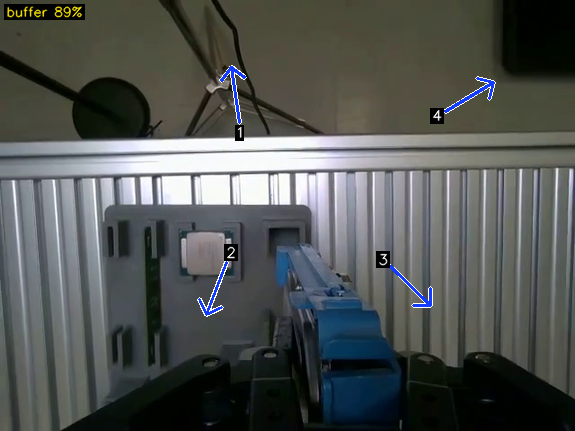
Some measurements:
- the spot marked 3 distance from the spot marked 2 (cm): 24
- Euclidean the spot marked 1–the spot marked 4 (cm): 89
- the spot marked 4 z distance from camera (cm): 119
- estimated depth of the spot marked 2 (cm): 36
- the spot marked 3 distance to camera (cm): 38
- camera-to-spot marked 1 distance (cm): 114
